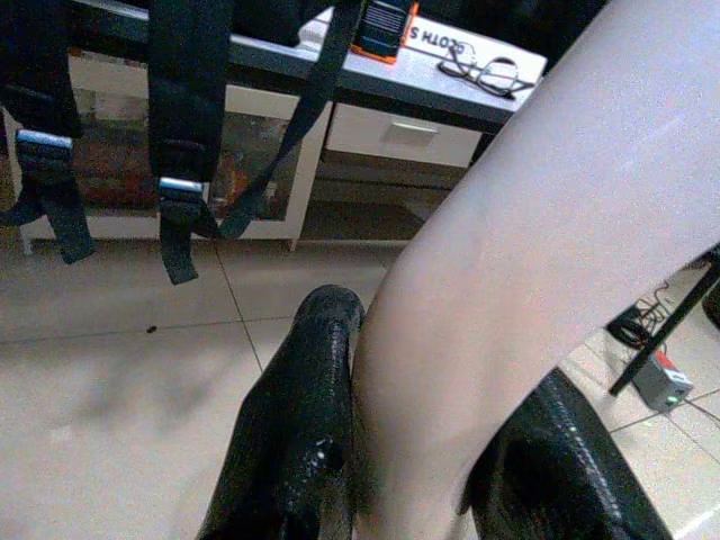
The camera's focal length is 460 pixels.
1. Point column 188, row 60 and point column 440, row 267: which of them is farther from the lens?
A) point column 440, row 267
B) point column 188, row 60
B
2. Please report the distance between the lens and point column 548, row 77.
A) 0.038 meters
B) 0.102 meters
C) 0.063 meters
D) 0.024 meters
C
3. Find the distance between point column 440, row 267 and point column 188, row 60.
A) 0.129 meters
B) 0.274 meters
B
4. Depth to point column 471, row 177, please.
A) 0.017 meters
B) 0.032 meters
C) 0.060 meters
D) 0.009 meters
C
5. From this vantage point, how far off is point column 488, row 51?
A) 0.456 meters
B) 0.830 meters
C) 0.251 meters
D) 1.510 meters
B
